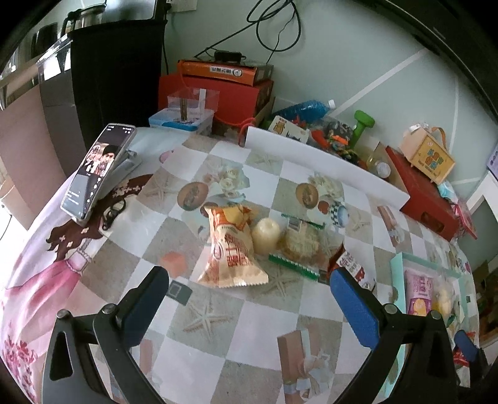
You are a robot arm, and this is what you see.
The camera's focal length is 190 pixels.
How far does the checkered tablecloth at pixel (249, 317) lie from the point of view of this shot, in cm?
17.4
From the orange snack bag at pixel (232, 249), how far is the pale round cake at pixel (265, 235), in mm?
47
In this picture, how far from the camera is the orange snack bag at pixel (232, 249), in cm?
17.4
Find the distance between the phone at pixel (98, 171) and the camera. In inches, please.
8.2
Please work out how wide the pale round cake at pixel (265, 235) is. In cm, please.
3.2
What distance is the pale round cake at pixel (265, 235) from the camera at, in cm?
20.6
